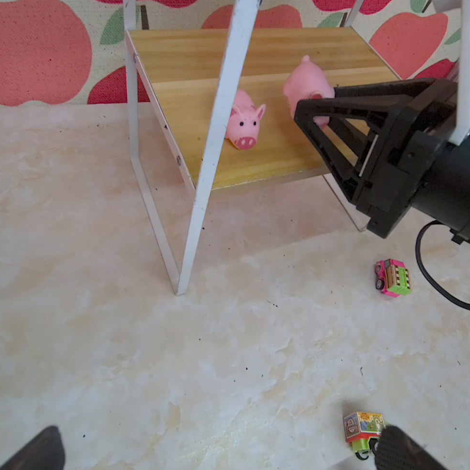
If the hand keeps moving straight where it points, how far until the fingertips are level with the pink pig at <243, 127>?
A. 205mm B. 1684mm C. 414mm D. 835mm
A
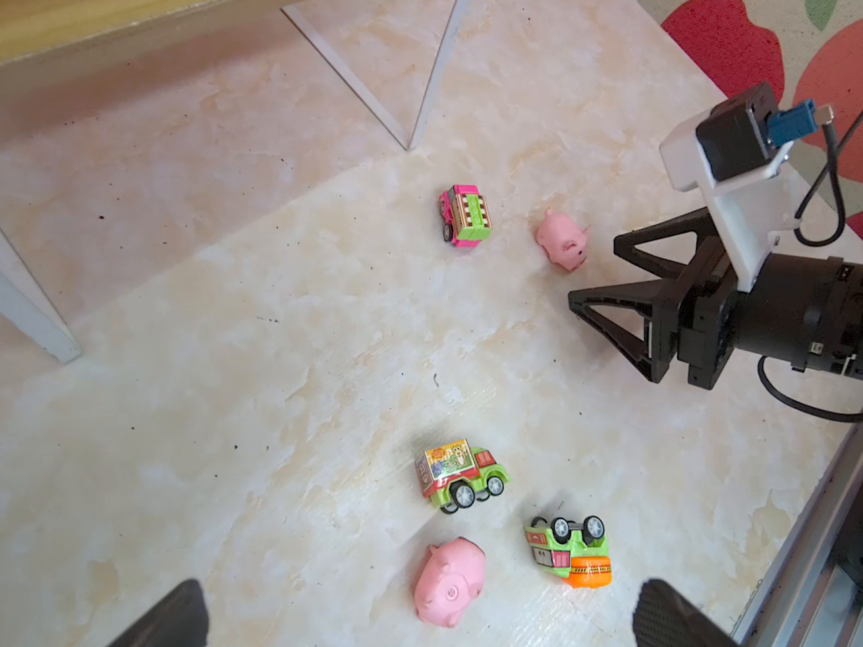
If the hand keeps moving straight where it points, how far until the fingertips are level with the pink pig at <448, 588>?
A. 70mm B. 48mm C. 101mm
C
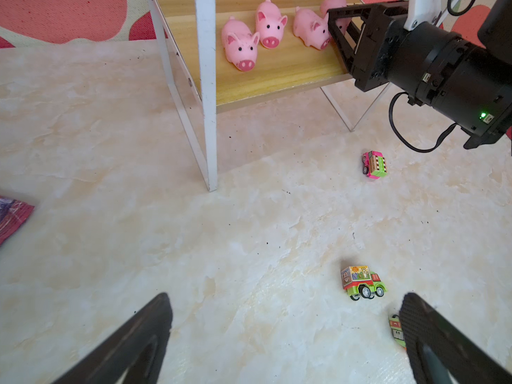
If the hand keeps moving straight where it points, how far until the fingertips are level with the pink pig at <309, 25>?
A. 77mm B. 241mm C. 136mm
B
